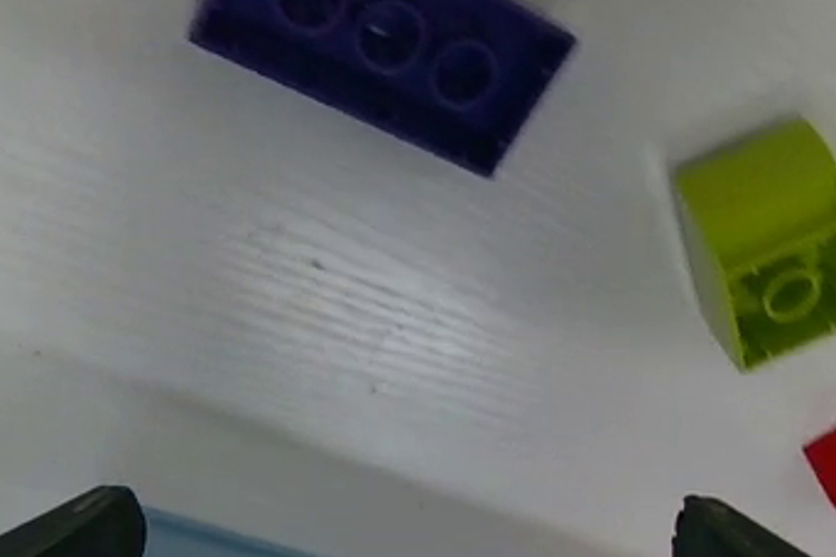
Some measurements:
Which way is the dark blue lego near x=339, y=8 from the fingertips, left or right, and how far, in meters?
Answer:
left: 0.011 m
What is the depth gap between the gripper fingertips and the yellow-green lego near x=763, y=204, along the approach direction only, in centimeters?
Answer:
8.2 cm
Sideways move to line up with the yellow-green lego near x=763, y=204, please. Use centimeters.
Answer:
right: 7.6 cm
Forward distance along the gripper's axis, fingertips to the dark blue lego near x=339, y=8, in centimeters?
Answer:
7.9 cm
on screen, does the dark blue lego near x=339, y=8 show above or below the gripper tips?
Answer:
above
